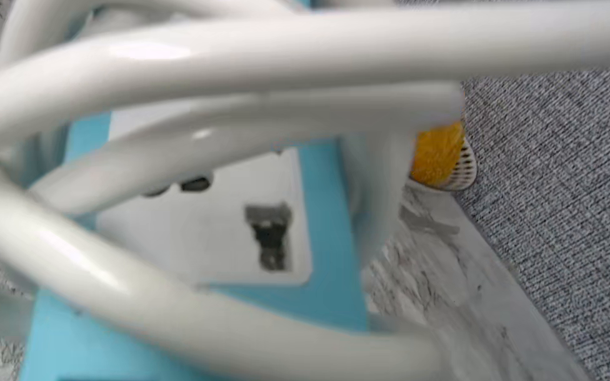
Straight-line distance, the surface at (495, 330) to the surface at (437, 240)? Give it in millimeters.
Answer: 105 mm
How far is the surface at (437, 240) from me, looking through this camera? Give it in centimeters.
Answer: 59.3 cm
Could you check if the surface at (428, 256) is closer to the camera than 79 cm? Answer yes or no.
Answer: yes
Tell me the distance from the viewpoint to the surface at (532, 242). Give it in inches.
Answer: 23.2 in
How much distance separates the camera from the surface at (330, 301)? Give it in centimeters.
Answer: 6.9 cm
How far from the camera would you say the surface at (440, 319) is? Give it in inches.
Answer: 20.0 in
